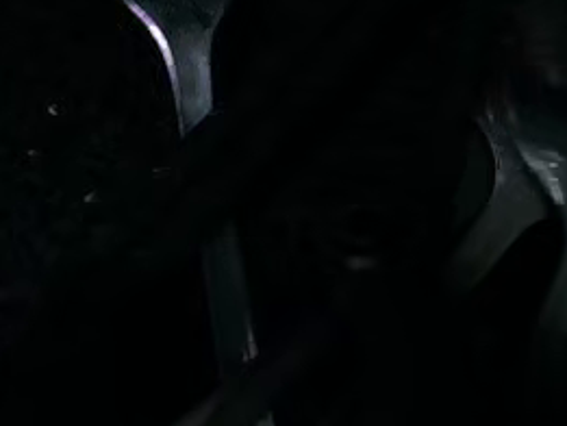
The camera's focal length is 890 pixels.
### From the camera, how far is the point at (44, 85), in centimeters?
15

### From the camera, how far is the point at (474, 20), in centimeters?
16

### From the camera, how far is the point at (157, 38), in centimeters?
15

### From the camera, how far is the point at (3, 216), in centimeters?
14

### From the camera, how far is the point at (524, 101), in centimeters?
12

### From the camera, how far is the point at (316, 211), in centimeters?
11

